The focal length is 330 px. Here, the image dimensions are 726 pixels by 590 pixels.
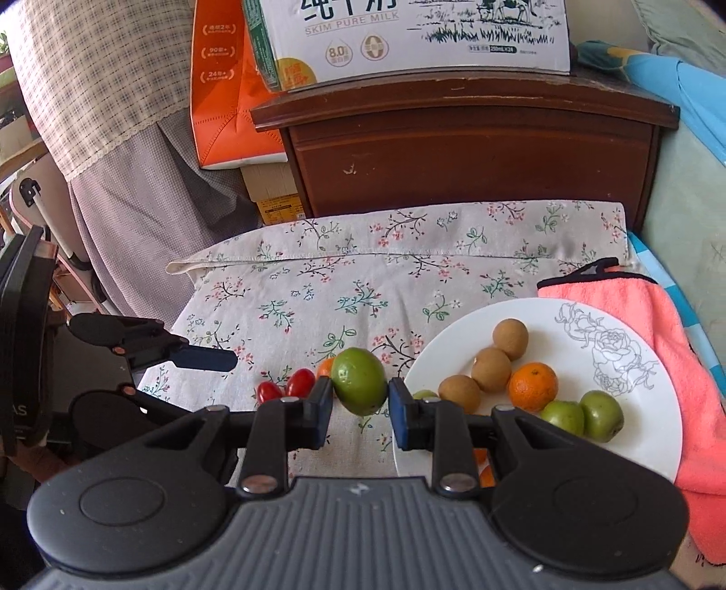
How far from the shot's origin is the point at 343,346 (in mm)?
281

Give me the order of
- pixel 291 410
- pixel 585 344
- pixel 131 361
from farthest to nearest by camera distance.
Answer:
1. pixel 585 344
2. pixel 131 361
3. pixel 291 410

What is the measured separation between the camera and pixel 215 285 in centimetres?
38.6

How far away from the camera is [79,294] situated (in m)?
0.715

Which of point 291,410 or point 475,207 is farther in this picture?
point 475,207

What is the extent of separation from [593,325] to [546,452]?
21.1 centimetres

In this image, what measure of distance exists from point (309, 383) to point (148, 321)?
0.134 metres

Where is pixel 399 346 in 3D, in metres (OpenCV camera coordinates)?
(0.033, 0.032, 0.267)

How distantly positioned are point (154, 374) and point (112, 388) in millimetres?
176

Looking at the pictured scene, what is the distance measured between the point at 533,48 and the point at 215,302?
467 mm

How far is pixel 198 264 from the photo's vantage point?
1.372ft

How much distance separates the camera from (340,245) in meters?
0.377

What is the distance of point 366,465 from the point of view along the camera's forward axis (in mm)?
202

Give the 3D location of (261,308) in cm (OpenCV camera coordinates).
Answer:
(-9.9, 0.3, 33.5)

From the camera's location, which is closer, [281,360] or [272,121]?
[281,360]

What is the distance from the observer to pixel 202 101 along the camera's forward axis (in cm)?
42.5

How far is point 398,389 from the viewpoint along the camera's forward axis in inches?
4.70
